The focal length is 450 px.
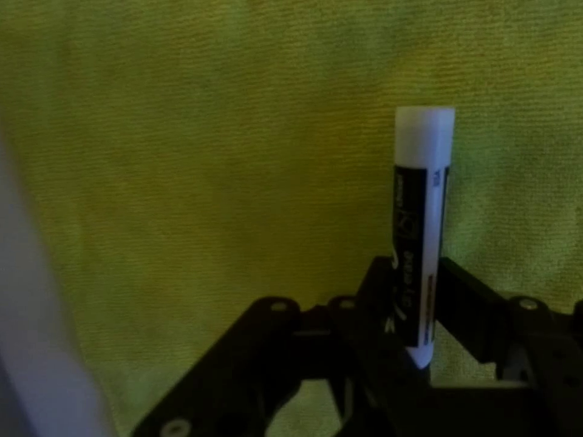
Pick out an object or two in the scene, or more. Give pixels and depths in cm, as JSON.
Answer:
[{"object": "black dry-erase marker", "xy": [419, 230], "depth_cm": 14.3}]

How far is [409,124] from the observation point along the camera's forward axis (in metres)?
0.137

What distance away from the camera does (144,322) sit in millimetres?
217

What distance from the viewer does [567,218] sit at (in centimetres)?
14.8

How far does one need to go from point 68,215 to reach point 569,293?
0.685 ft

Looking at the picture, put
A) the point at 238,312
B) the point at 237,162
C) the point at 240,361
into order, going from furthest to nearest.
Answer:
the point at 238,312 > the point at 237,162 > the point at 240,361

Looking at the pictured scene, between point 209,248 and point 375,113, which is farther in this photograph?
point 209,248

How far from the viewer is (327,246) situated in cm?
17.6

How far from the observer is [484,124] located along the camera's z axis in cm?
14.5

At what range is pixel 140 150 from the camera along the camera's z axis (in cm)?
18.4

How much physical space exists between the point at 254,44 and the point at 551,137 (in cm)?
10.6

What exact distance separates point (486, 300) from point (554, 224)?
0.177ft

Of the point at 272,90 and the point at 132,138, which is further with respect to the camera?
the point at 132,138

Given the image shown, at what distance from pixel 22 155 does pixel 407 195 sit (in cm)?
16.4

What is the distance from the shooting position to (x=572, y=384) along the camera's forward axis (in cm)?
8.0

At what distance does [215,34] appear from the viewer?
16.1 cm

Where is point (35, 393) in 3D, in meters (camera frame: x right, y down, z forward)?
(-0.140, 0.097, 0.259)

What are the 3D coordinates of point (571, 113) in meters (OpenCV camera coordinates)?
(0.090, -0.034, 0.137)
